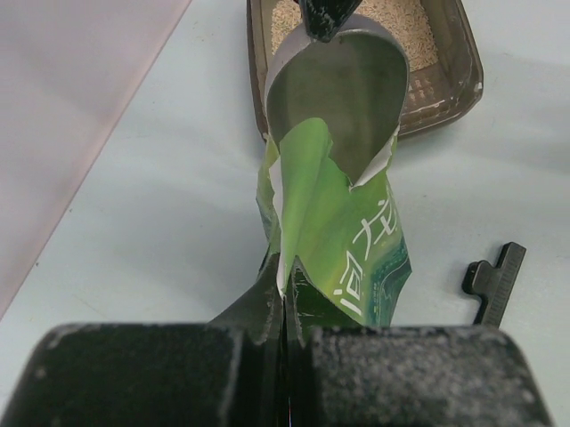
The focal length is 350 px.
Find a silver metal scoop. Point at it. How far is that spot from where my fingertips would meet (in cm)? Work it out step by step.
Where the fingertips would meet: at (283, 257), depth ~ 14.9 cm
Silver metal scoop: at (347, 80), depth ~ 19.3 cm
Ahead = object depth - fingertip depth = 19.3 - 14.9 = 4.4 cm
Right of the fingertips ~ 3.5 cm
Down from the fingertips ~ -9.3 cm
Straight-line distance = sqrt(ahead**2 + right**2 + down**2) = sqrt(4.4**2 + 3.5**2 + (-9.3)**2) = 10.9 cm
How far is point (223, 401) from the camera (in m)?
0.03
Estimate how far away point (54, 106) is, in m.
0.49
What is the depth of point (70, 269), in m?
0.50
